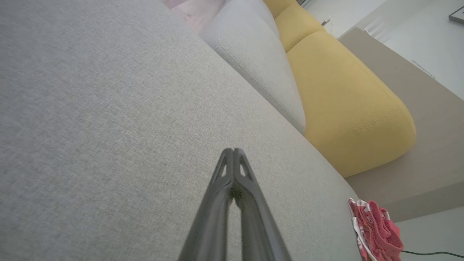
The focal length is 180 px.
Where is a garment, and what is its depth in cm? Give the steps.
Location: (375, 230)
Opposite edges: (356, 234), (394, 224)
Span in pixels = √((394 − 356)² + (234 − 224)²) = 39 px
True span ≈ 9.6 cm
Depth = focal length × true span / span in pixels = 180 × 9.6 / 39 = 44.3 cm
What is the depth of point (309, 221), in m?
0.308
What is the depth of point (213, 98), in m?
0.288
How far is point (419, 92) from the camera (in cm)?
84.4
